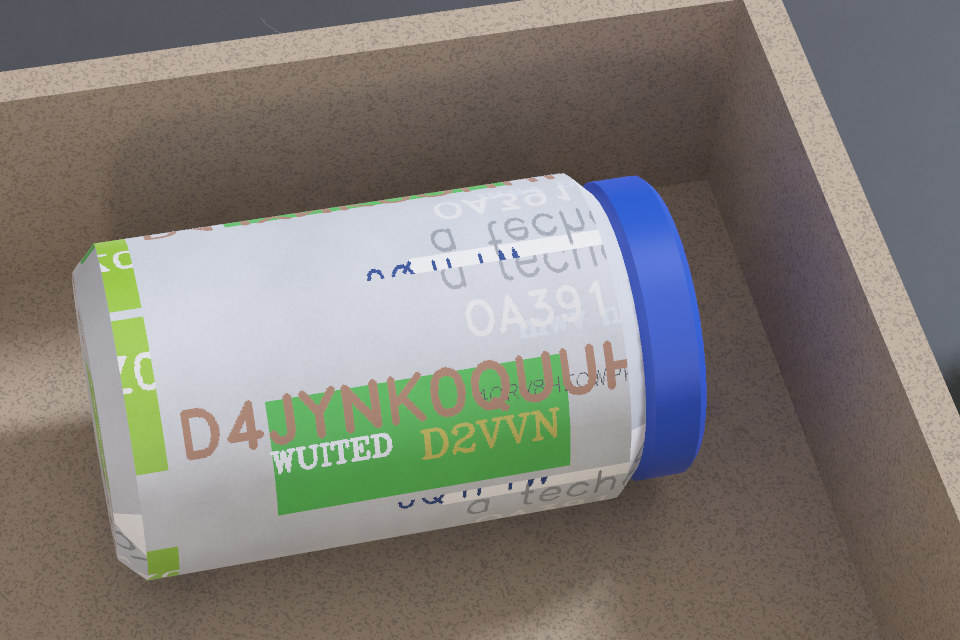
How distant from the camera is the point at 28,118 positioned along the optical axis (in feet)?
1.985

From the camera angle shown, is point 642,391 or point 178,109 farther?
point 178,109

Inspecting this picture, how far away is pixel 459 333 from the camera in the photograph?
1.832 feet

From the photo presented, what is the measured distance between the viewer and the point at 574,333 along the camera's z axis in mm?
563

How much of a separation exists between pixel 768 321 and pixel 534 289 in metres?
0.112

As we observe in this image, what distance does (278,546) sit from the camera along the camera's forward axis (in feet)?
1.879

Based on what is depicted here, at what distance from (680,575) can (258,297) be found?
0.439 feet

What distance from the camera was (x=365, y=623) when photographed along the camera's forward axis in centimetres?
59.9

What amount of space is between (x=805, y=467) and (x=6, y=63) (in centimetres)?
25.7

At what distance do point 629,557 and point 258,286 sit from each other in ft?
0.407

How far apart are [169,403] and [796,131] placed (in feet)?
0.565

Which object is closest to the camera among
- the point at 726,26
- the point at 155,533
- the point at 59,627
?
the point at 155,533

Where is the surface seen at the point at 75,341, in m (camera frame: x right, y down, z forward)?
(-0.106, 0.006, 0.645)

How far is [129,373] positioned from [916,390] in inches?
7.01

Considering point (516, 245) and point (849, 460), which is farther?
point (849, 460)

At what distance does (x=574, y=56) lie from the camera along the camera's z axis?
635 millimetres

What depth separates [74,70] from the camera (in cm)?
60.6

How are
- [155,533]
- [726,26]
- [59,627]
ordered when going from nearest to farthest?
[155,533] < [59,627] < [726,26]

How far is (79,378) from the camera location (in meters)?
0.638

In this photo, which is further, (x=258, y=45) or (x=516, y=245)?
(x=258, y=45)

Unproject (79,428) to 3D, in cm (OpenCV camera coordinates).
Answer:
(-10.2, 2.8, 62.9)

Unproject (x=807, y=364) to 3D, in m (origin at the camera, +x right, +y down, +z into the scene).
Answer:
(0.084, 0.011, 0.628)

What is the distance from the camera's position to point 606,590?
1.995 feet
